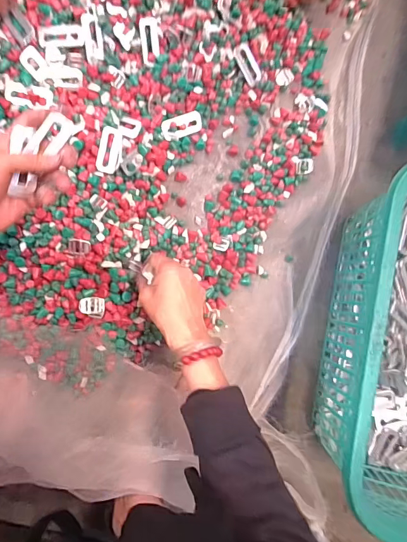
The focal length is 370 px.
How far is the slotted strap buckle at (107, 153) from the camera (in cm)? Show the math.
Edges: (114, 127), (104, 174)
Actual size ≈ 6.4 cm
Apparent size = sqrt((114 - 104)^2 + (174 - 127)^2) = 48 px
Distance = focal length * actual size / apparent size = 370 * 6.4 / 48 = 49.3 cm
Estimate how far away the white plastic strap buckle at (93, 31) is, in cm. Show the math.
Edges: (88, 8), (96, 62)
Actual size ≈ 7.3 cm
Apparent size = sqrt((96 - 88)^2 + (62 - 8)^2) = 55 px
Distance = focal length * actual size / apparent size = 370 * 7.3 / 55 = 49.1 cm
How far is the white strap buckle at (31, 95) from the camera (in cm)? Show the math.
Edges: (4, 90), (53, 102)
Actual size ≈ 6.6 cm
Apparent size = sqrt((53 - 4)^2 + (102 - 90)^2) = 50 px
Distance = focal length * actual size / apparent size = 370 * 6.6 / 50 = 48.8 cm
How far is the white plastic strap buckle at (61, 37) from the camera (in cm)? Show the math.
Edges: (38, 36), (84, 36)
Actual size ≈ 6.0 cm
Apparent size = 84 - 38 = 46 px
Distance = focal length * actual size / apparent size = 370 * 6.0 / 46 = 48.3 cm
